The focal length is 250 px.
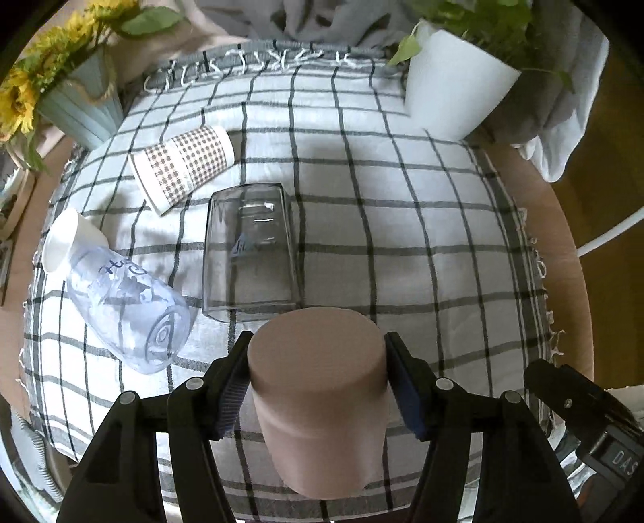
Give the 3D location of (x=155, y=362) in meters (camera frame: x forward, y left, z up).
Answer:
(0.137, 0.114, -0.063)

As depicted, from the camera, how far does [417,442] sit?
162 millimetres

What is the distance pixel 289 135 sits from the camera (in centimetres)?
25.1

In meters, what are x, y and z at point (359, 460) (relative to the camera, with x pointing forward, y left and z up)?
(0.089, -0.019, -0.086)

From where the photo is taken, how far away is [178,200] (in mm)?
199

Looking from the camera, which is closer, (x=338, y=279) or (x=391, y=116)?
(x=338, y=279)

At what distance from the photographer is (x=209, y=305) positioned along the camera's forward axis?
184 millimetres

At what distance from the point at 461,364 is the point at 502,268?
0.12 meters

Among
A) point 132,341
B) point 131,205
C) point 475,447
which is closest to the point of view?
point 132,341

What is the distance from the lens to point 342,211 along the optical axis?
0.732 feet

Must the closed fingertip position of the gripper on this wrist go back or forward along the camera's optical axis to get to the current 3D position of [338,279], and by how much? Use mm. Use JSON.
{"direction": "forward", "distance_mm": 72}

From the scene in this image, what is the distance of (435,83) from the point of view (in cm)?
20.3

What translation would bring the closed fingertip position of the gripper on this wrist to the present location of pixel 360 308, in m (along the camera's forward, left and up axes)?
(0.066, -0.033, 0.006)

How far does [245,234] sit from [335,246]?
82 mm

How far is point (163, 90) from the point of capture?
0.28m

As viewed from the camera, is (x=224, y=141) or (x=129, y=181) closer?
(x=224, y=141)

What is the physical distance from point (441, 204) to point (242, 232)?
7.98 inches

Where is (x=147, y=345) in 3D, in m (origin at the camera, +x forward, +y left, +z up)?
(0.124, 0.108, -0.046)

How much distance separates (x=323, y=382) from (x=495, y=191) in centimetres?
31.8

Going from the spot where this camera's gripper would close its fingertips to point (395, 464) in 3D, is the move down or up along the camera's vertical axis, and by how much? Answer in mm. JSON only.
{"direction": "down", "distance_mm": 127}

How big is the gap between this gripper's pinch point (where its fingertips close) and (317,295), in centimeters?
6.9

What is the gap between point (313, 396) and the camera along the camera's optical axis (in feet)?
0.26

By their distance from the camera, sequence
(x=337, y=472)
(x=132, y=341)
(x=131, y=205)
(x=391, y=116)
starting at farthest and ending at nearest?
(x=391, y=116), (x=131, y=205), (x=132, y=341), (x=337, y=472)

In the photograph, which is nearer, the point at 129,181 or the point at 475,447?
the point at 475,447

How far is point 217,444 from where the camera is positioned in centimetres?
15.2

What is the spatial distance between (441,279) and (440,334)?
5.0 cm

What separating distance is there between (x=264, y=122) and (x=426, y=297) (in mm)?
267
